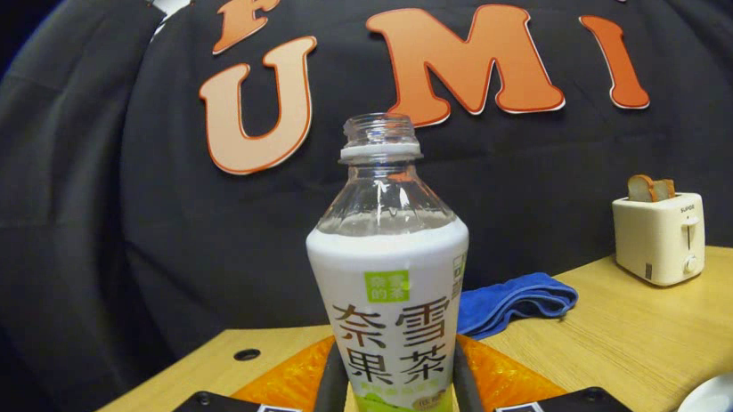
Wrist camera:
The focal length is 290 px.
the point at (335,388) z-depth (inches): 4
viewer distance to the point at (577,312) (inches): 12
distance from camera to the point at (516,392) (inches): 3
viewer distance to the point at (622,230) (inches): 15
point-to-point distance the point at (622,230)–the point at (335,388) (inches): 24
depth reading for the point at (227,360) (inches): 16
